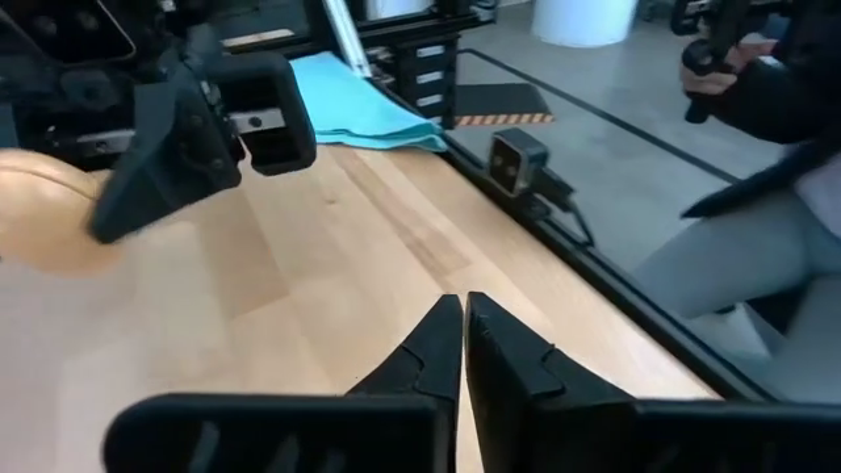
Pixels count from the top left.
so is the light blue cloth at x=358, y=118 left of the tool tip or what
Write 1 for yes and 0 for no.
1
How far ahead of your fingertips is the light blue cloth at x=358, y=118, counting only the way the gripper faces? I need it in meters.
0.403
